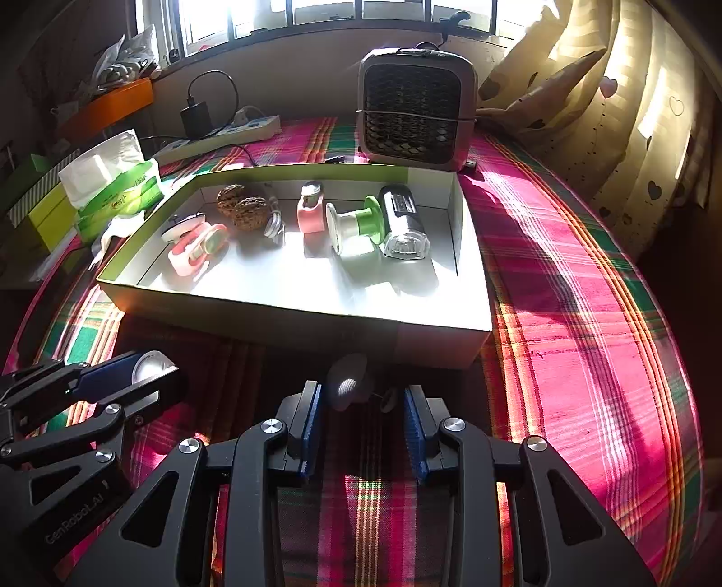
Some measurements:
How far does point 404,194 lie from the point of view of this shot (cm)?
about 19.0cm

How far does point 469,305 lie from the point of view of this shot (cm)?
about 13.2cm

How far does the thin pin seen at 346,389 lie from the point of view of this shot (cm)?
about 10.0cm

How far does point 141,309 lie from the point of view of this shot (cm)?
about 13.6cm

How far does point 333,375 lie from the point of view of this shot (cm)?
about 10.5cm

How far does point 321,223 lie from the point of view of this shot (cm)?
about 18.4cm

What depth does the camera see point 210,184 at (cm)?
about 22.0cm

Find the depth of point 381,156. [cm]
about 25.4cm

